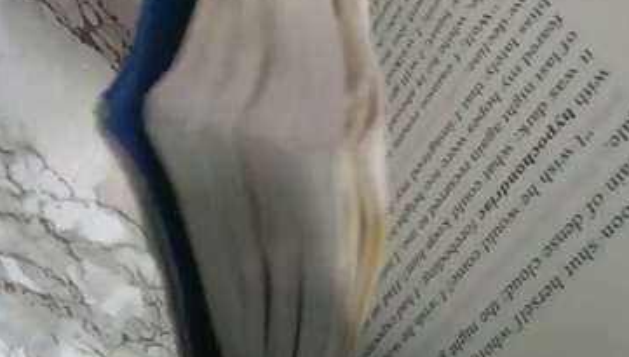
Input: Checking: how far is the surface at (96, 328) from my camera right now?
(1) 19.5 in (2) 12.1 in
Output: (2)
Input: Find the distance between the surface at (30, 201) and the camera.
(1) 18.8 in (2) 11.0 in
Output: (2)
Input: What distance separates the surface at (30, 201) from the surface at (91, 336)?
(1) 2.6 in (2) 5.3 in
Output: (1)
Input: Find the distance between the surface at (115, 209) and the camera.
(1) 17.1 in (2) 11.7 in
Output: (2)
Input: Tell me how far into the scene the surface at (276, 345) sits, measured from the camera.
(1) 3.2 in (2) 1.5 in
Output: (1)
